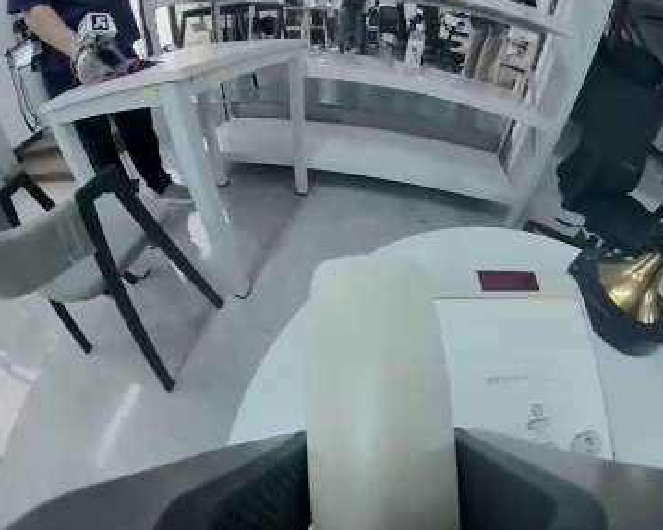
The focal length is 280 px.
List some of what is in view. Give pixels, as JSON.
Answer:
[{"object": "cream plastic handset", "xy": [379, 366]}]

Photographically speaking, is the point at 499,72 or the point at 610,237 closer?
the point at 610,237

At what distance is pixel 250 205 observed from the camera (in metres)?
1.447

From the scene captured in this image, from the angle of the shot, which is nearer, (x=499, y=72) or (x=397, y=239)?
(x=397, y=239)

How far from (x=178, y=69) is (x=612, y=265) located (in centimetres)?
78.5

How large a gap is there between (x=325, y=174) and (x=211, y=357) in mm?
1178

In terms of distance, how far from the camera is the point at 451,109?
1.646 m

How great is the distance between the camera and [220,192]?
1.538 meters

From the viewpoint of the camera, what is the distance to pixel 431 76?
1.219m

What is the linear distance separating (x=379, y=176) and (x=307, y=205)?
15.61 inches

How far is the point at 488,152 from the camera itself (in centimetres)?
164.6

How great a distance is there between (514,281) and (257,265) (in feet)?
3.662

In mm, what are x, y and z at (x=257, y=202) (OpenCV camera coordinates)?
(-386, -329, 1467)

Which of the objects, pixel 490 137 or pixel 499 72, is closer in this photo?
pixel 490 137

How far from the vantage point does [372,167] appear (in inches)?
55.89

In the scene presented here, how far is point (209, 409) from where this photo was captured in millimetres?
776

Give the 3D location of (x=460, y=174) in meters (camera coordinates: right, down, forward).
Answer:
(0.692, -0.514, 1.412)

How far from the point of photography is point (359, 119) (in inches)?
69.88
